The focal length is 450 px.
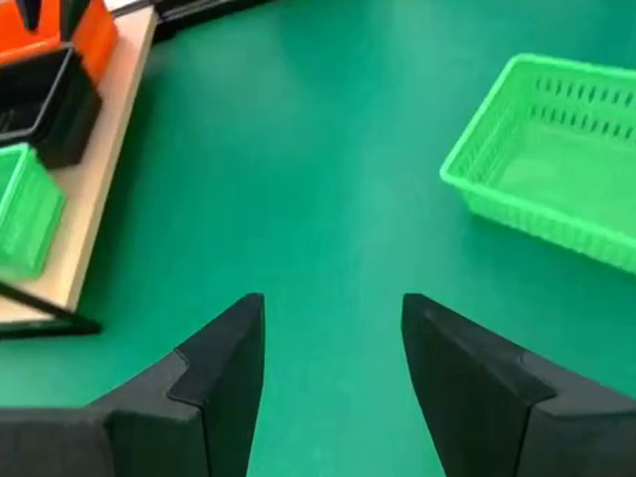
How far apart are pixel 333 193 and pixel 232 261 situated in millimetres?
105

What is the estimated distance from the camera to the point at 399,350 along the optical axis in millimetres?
311

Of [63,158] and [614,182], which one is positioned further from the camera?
[63,158]

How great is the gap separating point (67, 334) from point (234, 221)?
0.630ft

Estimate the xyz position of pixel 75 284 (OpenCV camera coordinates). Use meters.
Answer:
(-0.211, 0.040, 0.377)

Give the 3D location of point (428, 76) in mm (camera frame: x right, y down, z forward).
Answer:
(100, -147, 415)

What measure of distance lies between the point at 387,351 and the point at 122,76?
0.413 m

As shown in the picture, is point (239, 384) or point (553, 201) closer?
point (239, 384)

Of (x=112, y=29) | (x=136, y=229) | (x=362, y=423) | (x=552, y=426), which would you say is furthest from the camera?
(x=112, y=29)

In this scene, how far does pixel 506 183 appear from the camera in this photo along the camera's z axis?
0.341 metres

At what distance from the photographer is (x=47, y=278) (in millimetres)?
383

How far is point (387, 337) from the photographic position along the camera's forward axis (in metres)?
0.317

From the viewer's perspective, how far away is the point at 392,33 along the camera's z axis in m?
0.455

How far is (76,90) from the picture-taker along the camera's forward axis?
0.427 m

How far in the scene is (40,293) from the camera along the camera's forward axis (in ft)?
1.238

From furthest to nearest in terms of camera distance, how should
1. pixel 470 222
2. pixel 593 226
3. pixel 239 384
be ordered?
pixel 470 222 > pixel 593 226 > pixel 239 384

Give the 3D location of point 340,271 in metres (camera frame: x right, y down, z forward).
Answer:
(0.017, 0.025, 0.352)

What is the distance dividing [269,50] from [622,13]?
0.331 metres

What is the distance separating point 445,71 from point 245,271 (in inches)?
9.95

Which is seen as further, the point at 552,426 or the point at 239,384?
the point at 239,384

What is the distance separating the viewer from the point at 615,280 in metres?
0.289

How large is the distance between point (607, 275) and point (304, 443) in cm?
22.4

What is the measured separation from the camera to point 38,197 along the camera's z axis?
386mm
